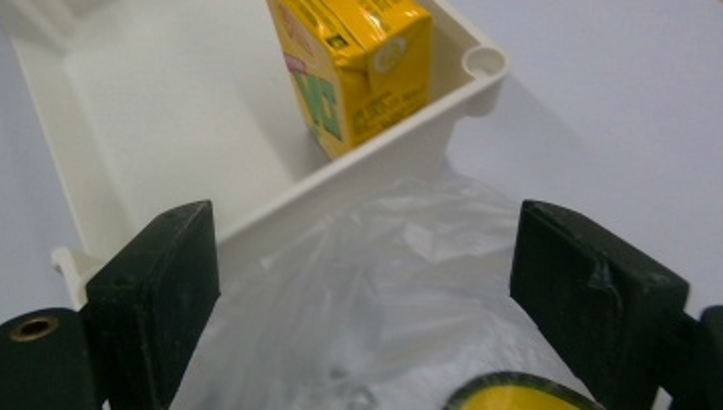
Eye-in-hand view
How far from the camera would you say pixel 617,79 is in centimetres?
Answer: 26.5
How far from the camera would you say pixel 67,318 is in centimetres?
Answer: 6.4
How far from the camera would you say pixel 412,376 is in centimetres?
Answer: 20.0
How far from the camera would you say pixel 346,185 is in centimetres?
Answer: 17.6
